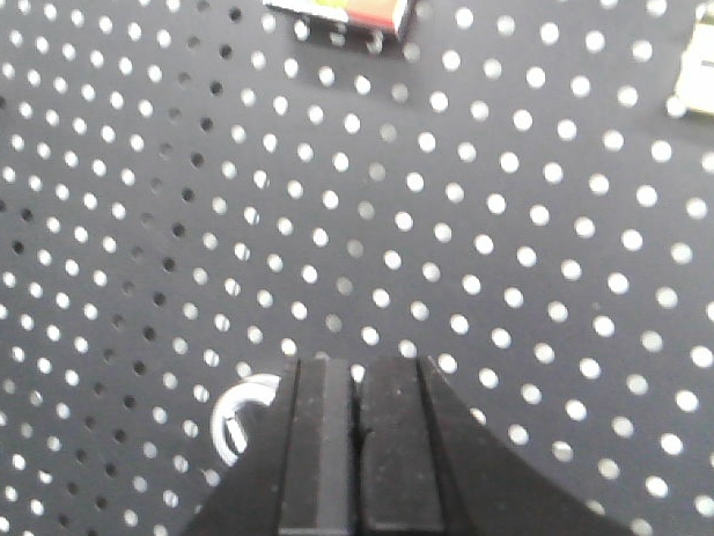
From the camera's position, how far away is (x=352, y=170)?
0.242 metres

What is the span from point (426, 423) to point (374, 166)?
0.163 metres

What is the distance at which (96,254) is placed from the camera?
0.906 ft

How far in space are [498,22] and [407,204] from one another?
81 mm

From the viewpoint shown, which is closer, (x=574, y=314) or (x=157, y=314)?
(x=574, y=314)

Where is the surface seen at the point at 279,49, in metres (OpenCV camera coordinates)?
(-0.035, -0.097, 0.252)

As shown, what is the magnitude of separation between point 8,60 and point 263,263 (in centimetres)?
16.8

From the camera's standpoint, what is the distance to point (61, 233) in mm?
280

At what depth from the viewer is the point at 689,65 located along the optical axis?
212 mm

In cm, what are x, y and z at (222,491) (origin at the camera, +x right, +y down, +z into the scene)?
(-1.7, 2.9, 7.5)

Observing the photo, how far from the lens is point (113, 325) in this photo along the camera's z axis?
275mm

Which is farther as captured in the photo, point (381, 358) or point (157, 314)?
point (157, 314)

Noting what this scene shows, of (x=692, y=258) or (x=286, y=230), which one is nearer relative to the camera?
(x=692, y=258)

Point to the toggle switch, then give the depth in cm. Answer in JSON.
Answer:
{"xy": [234, 419], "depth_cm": 26.0}

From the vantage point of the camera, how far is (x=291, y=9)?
0.236m

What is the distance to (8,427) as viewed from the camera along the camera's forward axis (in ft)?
0.952

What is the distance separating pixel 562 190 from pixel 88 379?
0.232 meters

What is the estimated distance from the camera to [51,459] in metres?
0.285
